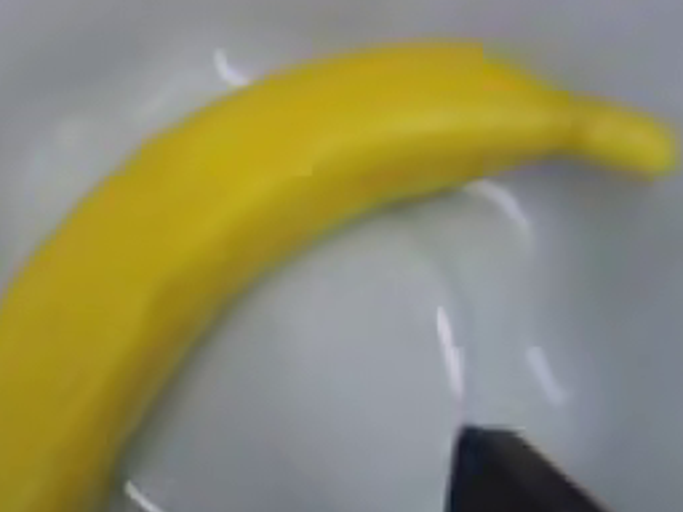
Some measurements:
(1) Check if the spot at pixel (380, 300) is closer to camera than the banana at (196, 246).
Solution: no
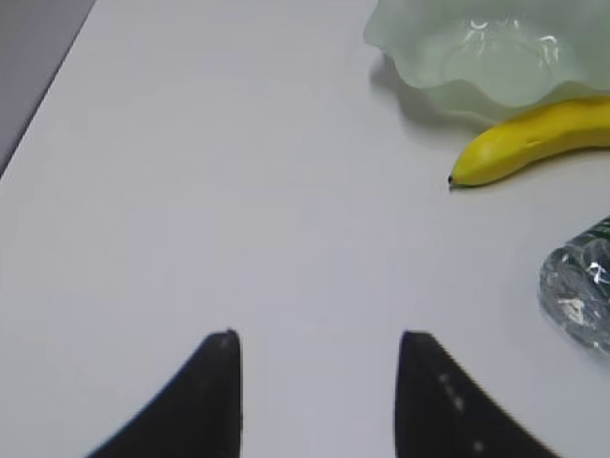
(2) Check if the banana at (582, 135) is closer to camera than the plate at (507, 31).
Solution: yes
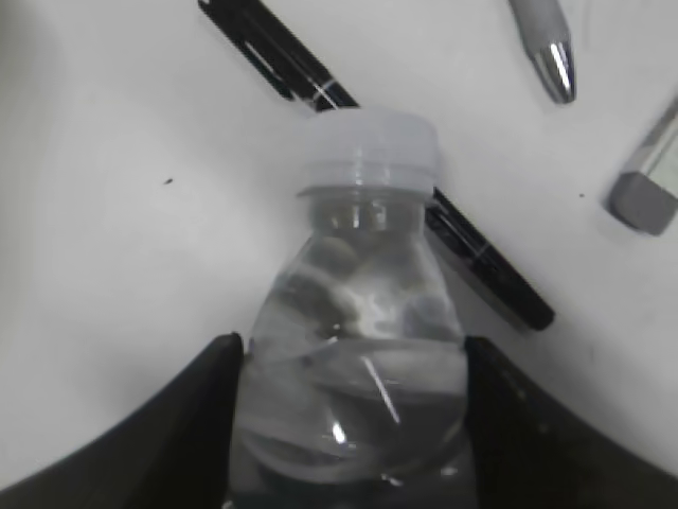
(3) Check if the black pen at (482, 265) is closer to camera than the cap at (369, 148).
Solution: no
